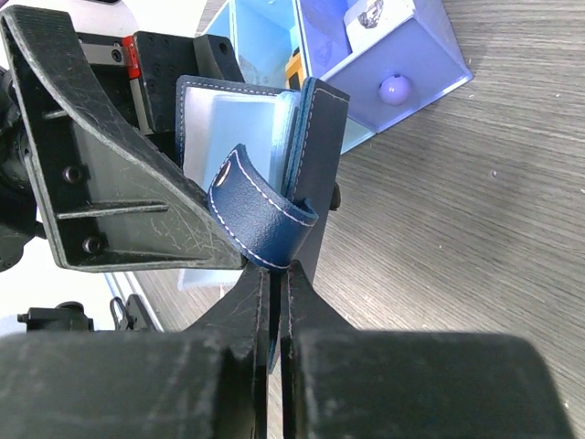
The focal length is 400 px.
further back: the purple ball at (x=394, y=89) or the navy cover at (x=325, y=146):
The purple ball.
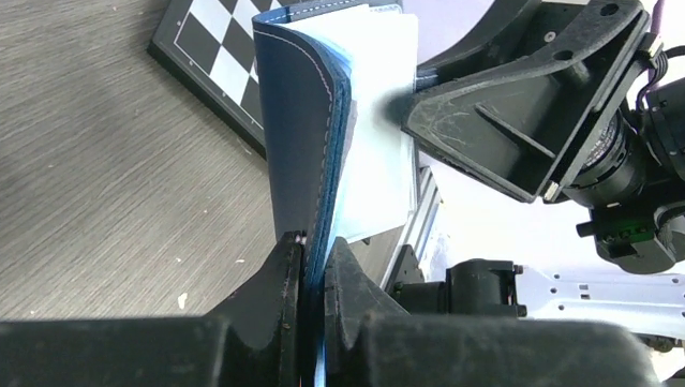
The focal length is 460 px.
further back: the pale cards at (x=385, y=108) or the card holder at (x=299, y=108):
The pale cards.
